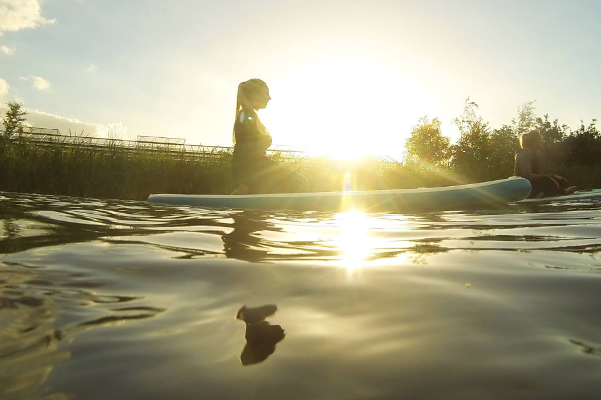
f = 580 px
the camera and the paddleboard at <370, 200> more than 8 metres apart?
no
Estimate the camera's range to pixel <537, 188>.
roughly 6.58 metres
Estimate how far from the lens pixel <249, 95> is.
roughly 5.13 metres
